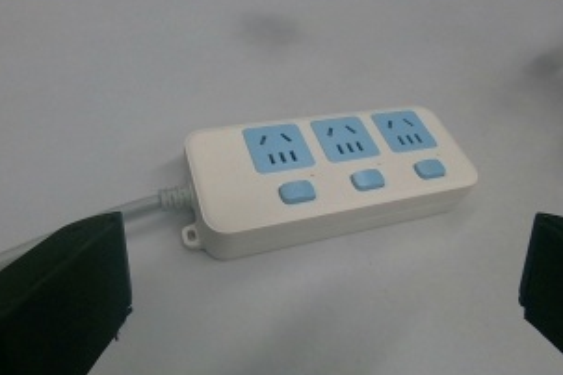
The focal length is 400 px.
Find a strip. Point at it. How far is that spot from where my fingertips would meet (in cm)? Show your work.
Where the fingertips would meet: pixel (322, 225), depth: about 11.4 cm
Strip: pixel (331, 173), depth: about 22.4 cm
Ahead = object depth - fingertip depth = 22.4 - 11.4 = 11.0 cm
Right of the fingertips: about 1.4 cm
Down from the fingertips: about -2.2 cm
Straight-line distance = sqrt(ahead^2 + right^2 + down^2) = sqrt(11.0^2 + 1.4^2 + (-2.2)^2) = 11.3 cm
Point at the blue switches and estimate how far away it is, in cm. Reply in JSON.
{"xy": [368, 182], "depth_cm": 22.1}
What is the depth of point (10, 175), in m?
0.23
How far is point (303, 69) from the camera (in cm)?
32.7
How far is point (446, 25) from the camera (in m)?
0.41
